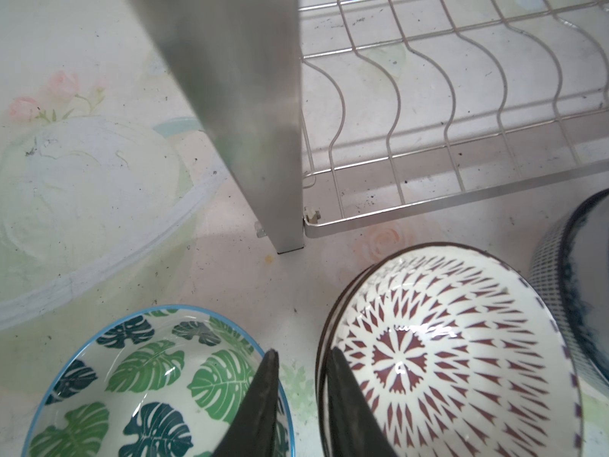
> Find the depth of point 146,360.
155 mm
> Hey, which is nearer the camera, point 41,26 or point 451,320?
Point 451,320
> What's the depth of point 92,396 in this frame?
137 mm
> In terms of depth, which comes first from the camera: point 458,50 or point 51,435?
Point 51,435
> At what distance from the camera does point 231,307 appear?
182 mm
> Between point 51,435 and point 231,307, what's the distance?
98 mm
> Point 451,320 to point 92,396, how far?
194 mm
